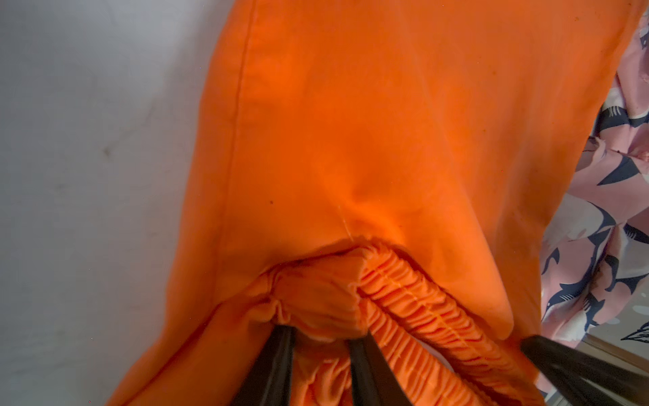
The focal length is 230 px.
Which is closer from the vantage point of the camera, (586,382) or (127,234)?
(127,234)

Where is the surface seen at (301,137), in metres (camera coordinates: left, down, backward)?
(0.007, -0.020, -0.081)

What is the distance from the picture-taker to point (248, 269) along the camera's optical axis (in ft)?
0.28

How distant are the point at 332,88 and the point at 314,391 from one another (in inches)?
3.94

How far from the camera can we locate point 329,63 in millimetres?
77

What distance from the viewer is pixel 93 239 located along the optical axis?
0.214 ft

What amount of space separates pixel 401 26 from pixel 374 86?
0.03 meters

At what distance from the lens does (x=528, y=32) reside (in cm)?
13.4

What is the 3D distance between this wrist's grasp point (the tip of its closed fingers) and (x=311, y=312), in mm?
19

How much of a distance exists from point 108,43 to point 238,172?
1.76 inches

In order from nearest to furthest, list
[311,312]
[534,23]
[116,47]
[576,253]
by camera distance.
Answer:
[116,47]
[311,312]
[534,23]
[576,253]

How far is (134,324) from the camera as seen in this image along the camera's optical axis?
0.242ft

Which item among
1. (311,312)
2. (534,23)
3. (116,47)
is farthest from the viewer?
(534,23)

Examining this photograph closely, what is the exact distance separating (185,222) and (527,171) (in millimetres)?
220

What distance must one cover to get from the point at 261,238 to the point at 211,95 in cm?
4.8

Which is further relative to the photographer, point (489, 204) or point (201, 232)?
point (489, 204)

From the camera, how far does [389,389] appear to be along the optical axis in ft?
0.20

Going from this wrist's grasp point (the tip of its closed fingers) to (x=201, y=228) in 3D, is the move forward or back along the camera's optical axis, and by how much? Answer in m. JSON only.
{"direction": "back", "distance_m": 0.018}

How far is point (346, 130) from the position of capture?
0.08 metres

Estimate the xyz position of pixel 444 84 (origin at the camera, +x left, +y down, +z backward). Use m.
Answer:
(-0.058, -0.051, -0.108)

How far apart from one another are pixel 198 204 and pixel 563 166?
10.82 inches

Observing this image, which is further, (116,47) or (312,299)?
(312,299)

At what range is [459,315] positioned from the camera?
0.12 metres

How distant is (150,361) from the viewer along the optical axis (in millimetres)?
76

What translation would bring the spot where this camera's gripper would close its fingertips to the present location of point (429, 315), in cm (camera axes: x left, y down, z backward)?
(-5.5, 0.5, -1.9)

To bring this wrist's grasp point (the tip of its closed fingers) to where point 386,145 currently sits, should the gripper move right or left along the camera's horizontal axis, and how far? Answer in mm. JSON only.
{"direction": "right", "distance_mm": 26}

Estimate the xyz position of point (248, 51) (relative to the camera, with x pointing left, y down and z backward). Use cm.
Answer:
(2.2, -4.2, -7.0)
